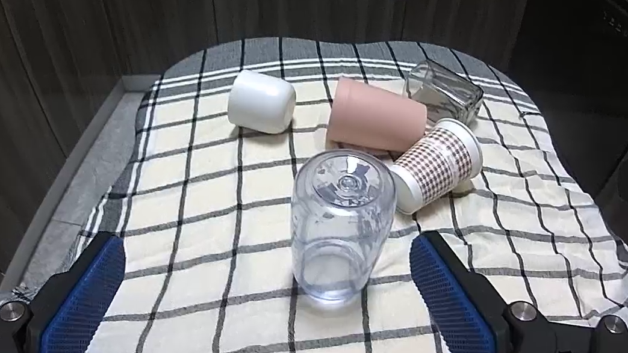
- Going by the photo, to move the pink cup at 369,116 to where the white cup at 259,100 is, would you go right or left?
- Left.
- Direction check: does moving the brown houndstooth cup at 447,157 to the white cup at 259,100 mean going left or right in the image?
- Left.
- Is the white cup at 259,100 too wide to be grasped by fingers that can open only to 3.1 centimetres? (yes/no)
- Yes.
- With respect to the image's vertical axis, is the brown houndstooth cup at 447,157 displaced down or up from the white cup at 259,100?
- Down.
